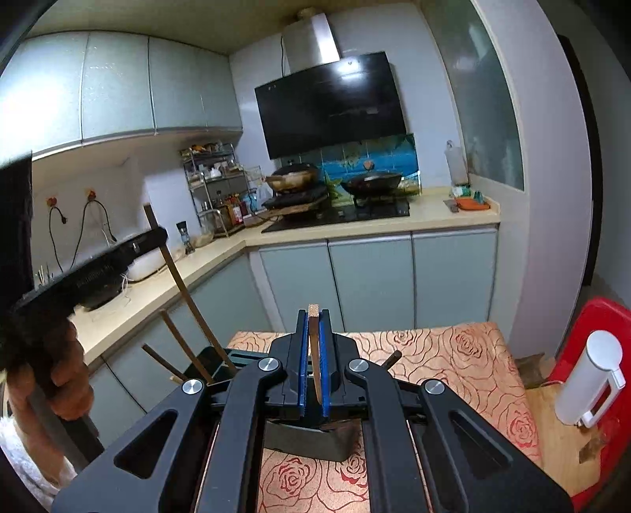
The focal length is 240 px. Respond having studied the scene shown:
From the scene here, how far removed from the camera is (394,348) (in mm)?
458

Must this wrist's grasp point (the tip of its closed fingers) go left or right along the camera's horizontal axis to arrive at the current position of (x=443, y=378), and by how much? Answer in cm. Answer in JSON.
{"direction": "right", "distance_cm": 22.9}

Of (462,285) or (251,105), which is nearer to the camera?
(462,285)

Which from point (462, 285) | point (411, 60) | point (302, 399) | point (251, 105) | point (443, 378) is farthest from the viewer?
point (251, 105)

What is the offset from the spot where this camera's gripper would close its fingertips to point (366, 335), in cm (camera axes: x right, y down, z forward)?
(11.8, 13.4, 38.6)

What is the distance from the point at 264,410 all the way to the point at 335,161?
1518 mm

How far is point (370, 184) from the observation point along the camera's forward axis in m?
1.035

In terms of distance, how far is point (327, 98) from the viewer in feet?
3.814

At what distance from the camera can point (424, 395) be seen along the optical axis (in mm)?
60

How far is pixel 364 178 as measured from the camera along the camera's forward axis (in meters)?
1.024

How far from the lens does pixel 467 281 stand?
90.5cm

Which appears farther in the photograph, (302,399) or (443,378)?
(443,378)

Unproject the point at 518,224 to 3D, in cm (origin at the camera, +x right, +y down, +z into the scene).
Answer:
(67.8, -11.5, 58.2)

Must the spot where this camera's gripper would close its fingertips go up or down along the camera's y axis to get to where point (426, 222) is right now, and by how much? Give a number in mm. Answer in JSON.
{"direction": "up", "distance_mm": 179}

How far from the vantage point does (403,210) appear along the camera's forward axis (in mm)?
1066

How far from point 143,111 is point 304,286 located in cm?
121.1

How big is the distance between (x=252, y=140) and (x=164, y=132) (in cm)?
71.0

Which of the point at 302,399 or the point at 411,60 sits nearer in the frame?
the point at 302,399

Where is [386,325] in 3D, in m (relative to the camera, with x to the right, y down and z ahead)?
(0.360, 0.327, 1.134)

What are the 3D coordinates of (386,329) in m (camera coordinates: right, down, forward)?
(0.365, 0.351, 1.145)

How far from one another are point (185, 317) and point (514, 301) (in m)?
1.239

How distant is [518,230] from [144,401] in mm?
1401

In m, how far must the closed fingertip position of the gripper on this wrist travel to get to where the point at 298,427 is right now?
0.185

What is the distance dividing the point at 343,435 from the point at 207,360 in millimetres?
225

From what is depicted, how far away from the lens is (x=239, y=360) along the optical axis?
0.287 metres

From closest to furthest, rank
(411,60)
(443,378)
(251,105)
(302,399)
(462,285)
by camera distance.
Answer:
(302,399)
(443,378)
(462,285)
(411,60)
(251,105)

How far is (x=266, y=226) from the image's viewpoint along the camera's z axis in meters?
1.383
